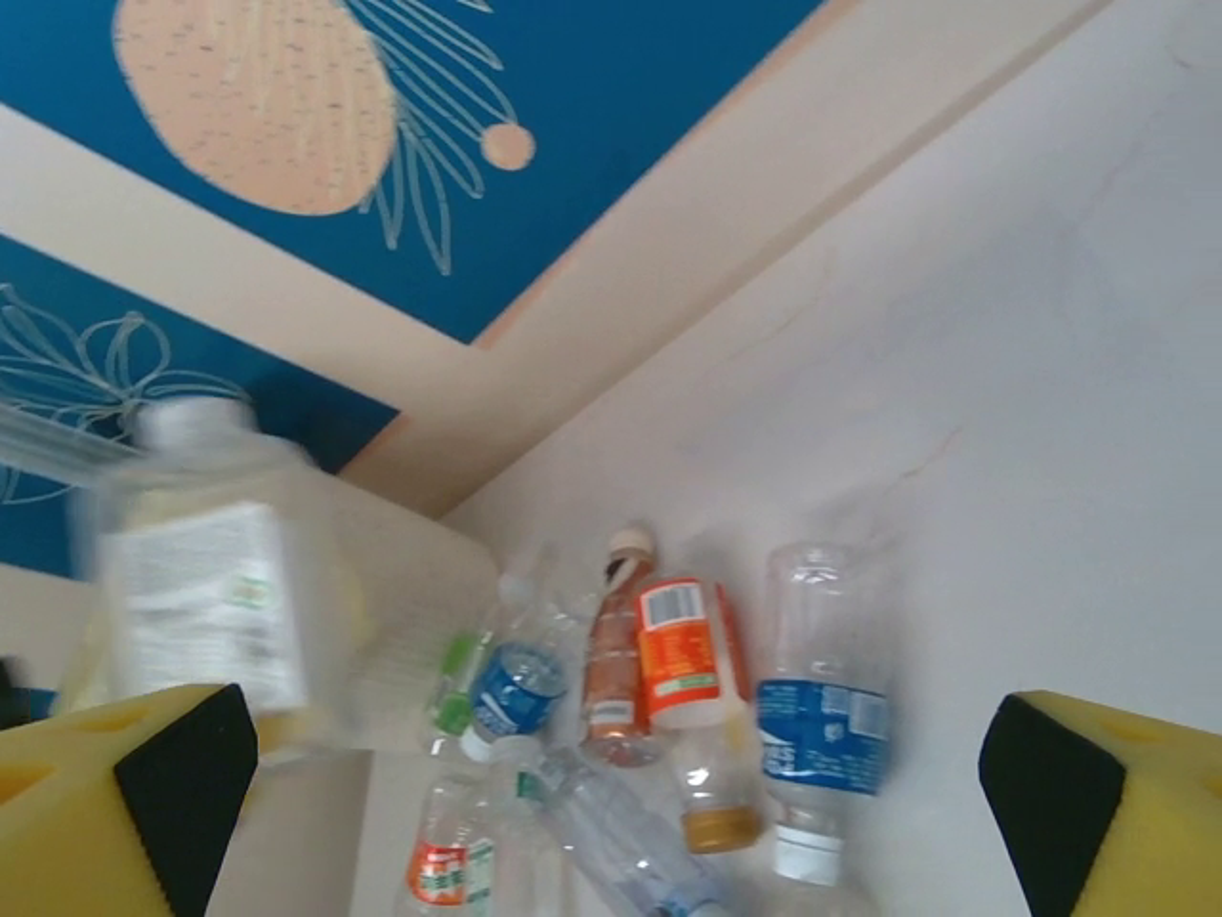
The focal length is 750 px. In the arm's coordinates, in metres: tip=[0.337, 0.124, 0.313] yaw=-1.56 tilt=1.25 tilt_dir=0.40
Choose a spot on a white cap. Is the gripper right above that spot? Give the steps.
White cap: at (808, 858)
Where the gripper would land: right of the image
Offset right in the image ≈ -0.161 m
Offset up in the image ≈ 0.021 m
Image right, in the arm's axes = (cos(yaw), sin(yaw)) = (cos(-1.56), sin(-1.56)) = (0.011, -1.000)
Image up, in the arm's axes = (-sin(yaw), cos(yaw)) = (1.000, 0.011)
Move = offset right * image right + offset up * image up = -0.161 * (0.011, -1.000) + 0.021 * (1.000, 0.011) = (0.019, 0.161) m
Target = tip + move = (0.337, 0.124) + (0.019, 0.161) = (0.356, 0.285) m
Distance to move = sqrt(0.019^2 + 0.161^2) = 0.162 m
Lined up (within 0.02 m)? 0.162 >= 0.02, so no
